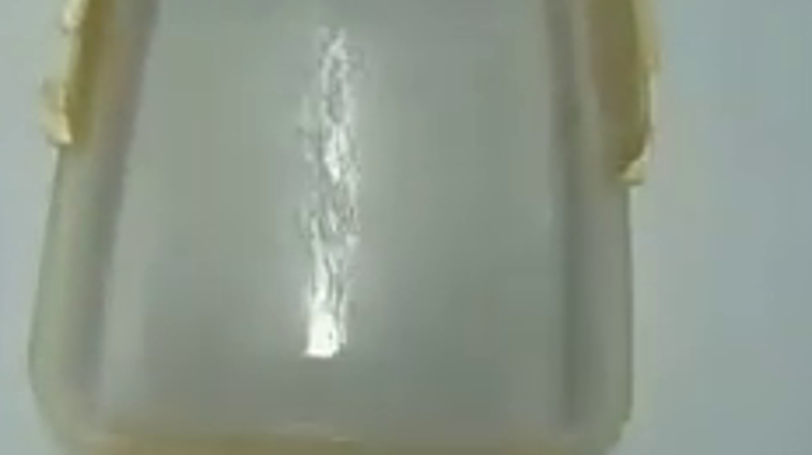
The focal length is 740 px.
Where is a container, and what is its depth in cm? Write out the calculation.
Location: (351, 96)
Endpoints: (65, 147), (627, 182)
Apparent size = sqrt((627 - 65)**2 + (182 - 147)**2) = 563 px
True size ~ 11.6 cm
Depth = focal length * true size / apparent size = 740 * 11.6 / 563 = 15.2 cm
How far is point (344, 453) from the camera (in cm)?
12.5
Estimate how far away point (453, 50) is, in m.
0.153
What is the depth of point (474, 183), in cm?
14.4
